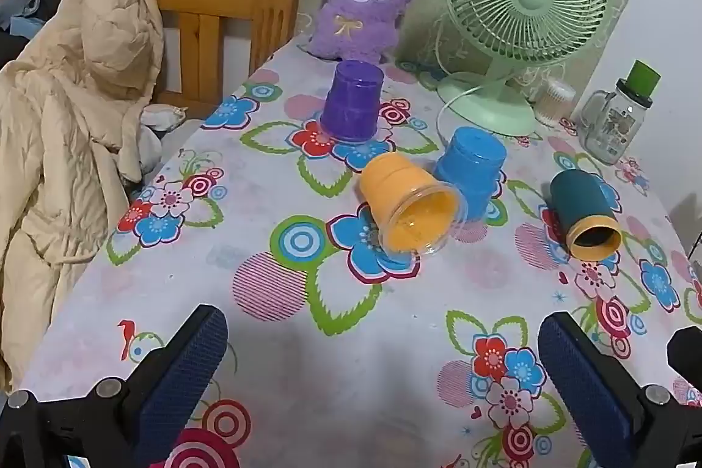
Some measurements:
Measured along its longest side, the purple cup located at (350,115) is about 0.09 m.
In reality, the purple cup located at (350,115) is 0.06 m wide.
The orange cup located at (431,208) measures 0.09 m across.
The purple cup located at (350,115) lies at roughly 0.40 m from the camera.
